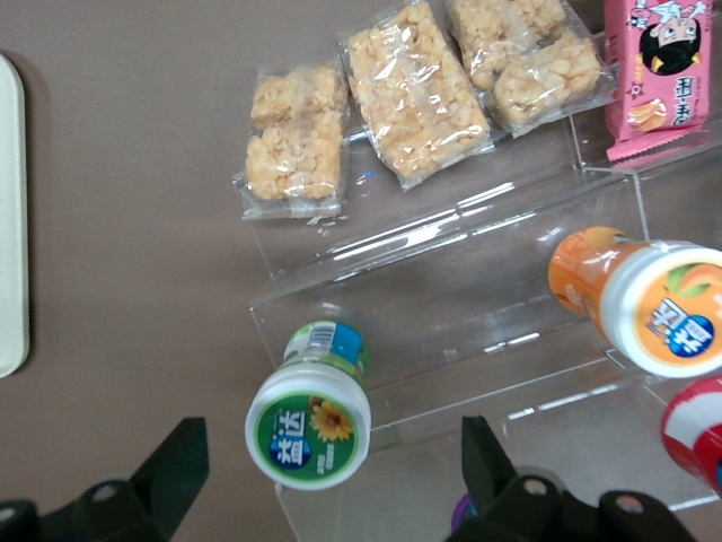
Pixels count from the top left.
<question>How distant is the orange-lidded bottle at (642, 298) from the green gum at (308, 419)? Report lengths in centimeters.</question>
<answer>14.4</answer>
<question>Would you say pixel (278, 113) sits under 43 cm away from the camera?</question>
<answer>Yes.</answer>
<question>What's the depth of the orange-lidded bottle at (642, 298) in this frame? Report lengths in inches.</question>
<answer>6.7</answer>
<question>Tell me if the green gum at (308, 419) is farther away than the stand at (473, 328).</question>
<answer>No.</answer>
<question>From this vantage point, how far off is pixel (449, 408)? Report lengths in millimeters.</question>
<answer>367</answer>
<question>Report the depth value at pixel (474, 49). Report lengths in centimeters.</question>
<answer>28.0</answer>
